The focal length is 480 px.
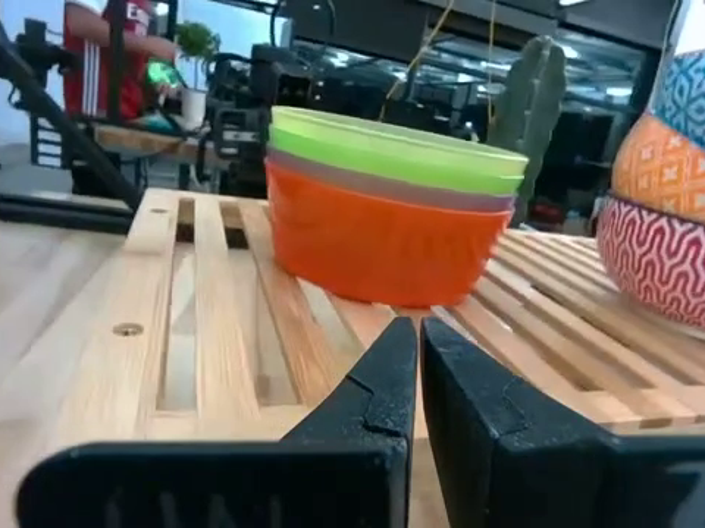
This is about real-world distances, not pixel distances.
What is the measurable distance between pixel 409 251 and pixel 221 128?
0.41 metres

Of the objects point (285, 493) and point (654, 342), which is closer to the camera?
point (285, 493)

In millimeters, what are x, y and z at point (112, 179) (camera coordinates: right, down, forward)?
(-342, -121, 704)

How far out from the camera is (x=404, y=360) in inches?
3.23

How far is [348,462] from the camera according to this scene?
0.115 ft

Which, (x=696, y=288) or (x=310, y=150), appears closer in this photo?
(x=310, y=150)

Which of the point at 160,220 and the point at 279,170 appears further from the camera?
the point at 160,220

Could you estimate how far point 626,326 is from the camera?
23.3cm

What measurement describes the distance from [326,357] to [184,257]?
0.345 ft

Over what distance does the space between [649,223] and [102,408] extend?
0.23m

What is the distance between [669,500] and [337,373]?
4.74 inches

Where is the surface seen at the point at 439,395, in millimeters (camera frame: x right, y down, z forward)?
(16, 24, 86)

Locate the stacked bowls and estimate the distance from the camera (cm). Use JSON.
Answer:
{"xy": [391, 206], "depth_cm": 17.6}

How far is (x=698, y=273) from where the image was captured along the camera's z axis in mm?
212

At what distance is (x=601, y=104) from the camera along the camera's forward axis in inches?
200.20

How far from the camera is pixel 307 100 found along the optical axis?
0.59m

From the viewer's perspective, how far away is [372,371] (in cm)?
7.8

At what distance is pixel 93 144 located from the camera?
2.257 feet
